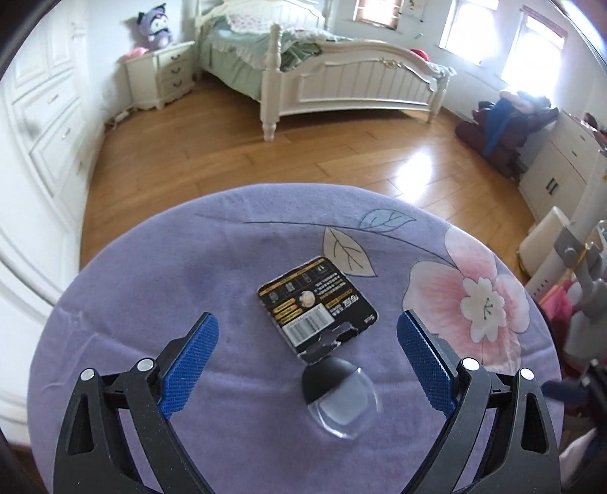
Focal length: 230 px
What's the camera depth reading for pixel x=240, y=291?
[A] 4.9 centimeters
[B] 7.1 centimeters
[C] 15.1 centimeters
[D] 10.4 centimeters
[C]
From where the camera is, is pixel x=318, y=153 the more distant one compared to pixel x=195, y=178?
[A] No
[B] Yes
[B]
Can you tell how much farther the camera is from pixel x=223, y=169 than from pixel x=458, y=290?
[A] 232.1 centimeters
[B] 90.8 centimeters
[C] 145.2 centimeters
[B]
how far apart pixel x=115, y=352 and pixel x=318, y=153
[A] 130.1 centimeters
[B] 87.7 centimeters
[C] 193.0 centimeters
[A]
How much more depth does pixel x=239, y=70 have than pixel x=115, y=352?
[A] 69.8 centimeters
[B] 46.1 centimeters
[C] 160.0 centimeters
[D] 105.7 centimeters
[D]
